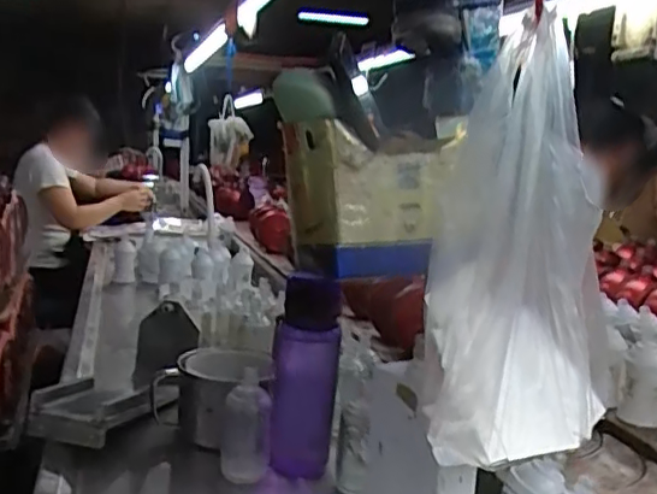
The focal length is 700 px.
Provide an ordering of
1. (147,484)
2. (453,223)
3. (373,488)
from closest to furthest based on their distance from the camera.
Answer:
(453,223), (373,488), (147,484)

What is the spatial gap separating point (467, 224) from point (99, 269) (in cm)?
177.8

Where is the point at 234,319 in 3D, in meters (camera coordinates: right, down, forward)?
(-0.150, 0.116, 1.120)

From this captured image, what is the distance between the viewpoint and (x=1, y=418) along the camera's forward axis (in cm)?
100.8

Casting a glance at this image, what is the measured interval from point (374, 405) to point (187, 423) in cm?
30.9

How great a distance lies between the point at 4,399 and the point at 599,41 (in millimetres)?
1740

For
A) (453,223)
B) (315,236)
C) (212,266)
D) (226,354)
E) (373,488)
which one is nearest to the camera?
(453,223)

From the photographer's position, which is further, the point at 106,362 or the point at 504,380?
the point at 106,362

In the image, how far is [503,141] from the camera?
0.52 meters

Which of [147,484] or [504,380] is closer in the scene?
[504,380]

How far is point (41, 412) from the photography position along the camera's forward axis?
2.726ft

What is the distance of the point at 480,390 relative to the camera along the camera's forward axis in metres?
0.49

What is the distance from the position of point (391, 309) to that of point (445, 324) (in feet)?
2.29

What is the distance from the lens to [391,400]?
65.4cm

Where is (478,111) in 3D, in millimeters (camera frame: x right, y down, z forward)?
(112, -101, 528)

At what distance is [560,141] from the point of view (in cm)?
52.5

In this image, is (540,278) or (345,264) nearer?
(540,278)

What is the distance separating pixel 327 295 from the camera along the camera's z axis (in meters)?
0.79

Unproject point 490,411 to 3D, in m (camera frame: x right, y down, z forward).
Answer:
(0.114, 0.116, 0.497)

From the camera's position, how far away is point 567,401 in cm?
55.6

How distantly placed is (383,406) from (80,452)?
39.5 centimetres

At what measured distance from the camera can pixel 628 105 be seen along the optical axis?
2.14 metres

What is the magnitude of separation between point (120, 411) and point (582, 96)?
1650 mm
